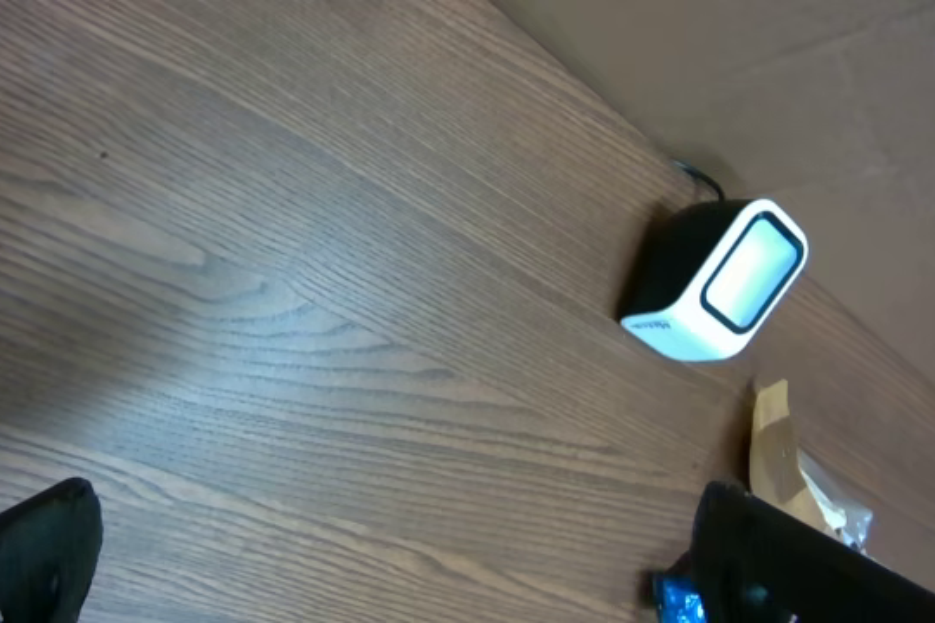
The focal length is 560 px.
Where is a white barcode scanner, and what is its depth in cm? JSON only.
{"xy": [726, 251], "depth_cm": 41.1}
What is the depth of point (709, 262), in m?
0.41
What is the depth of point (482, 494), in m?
0.41
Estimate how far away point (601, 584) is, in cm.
47.3
